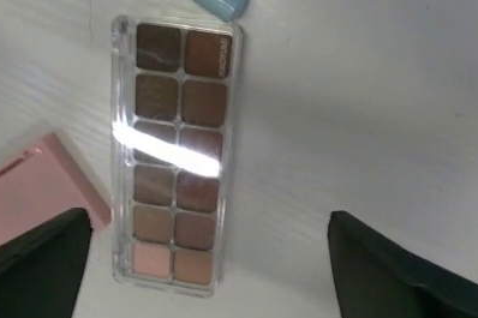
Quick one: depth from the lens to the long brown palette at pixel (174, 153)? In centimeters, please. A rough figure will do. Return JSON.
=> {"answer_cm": 21}
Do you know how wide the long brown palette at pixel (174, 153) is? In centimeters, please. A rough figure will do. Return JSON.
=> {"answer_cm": 5}
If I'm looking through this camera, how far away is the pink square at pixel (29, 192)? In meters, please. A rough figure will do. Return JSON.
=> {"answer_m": 0.23}
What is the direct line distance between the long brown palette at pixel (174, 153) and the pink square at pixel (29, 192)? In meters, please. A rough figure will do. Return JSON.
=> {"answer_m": 0.08}
